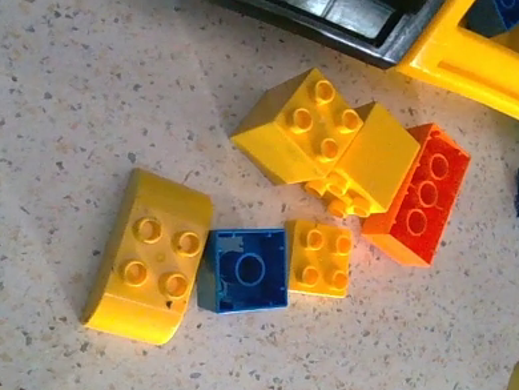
Query: For grasp planning: is the width of the yellow lego at <155, 246> more than 0.56 inches?
Result: Yes
Query: From the yellow lego at <155, 246>, in which camera directions and by how much does the small blue lego at <244, 266> lie? Left/right, up/down, forward/back please. Report lengths in inches.
Result: Right by 1.3 inches, down by 0.4 inches, forward by 0.6 inches
Query: Based on the image, is the small blue lego at <244, 266> less than 3 inches across?
Result: Yes
